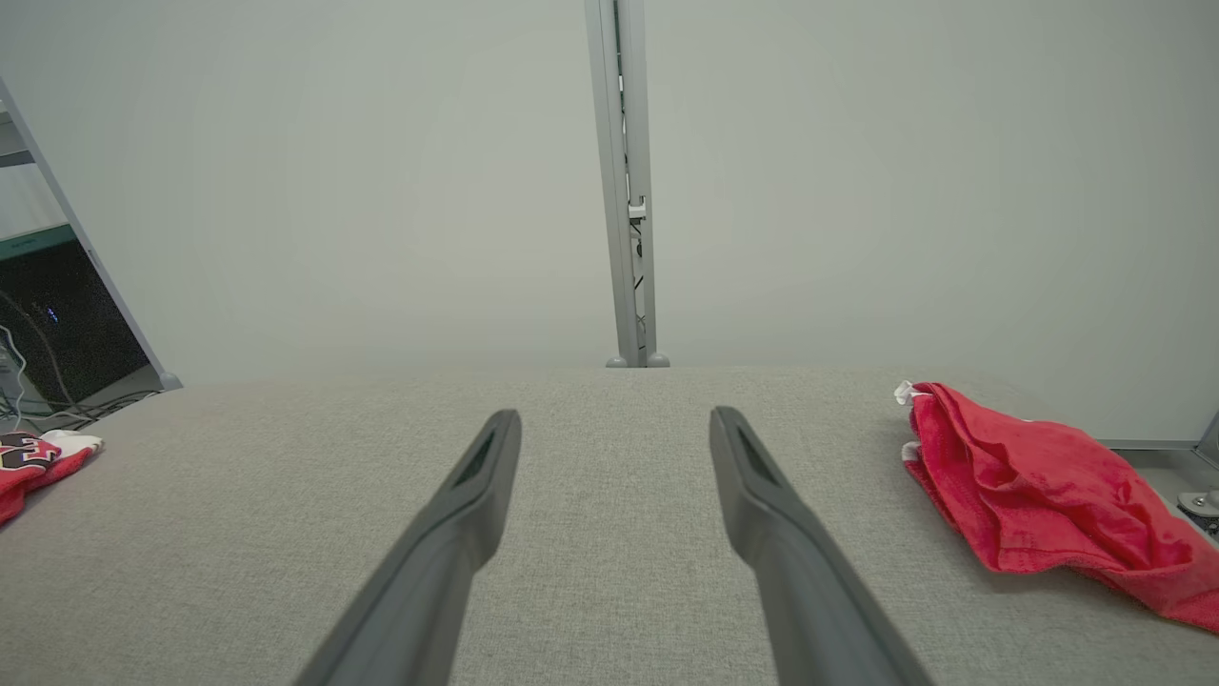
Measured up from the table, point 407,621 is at 18 centimetres.
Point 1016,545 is 3 centimetres above the table.
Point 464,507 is 18 centimetres above the table.
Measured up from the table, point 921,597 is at 0 centimetres.
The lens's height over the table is 23 centimetres.
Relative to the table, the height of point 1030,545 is 3 centimetres.
